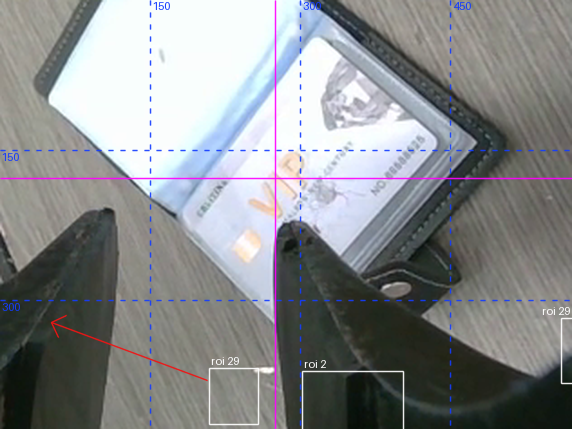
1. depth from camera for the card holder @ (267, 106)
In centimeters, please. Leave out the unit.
27.0
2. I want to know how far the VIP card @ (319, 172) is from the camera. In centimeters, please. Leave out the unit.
26.3
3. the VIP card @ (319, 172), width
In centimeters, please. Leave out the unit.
5.3
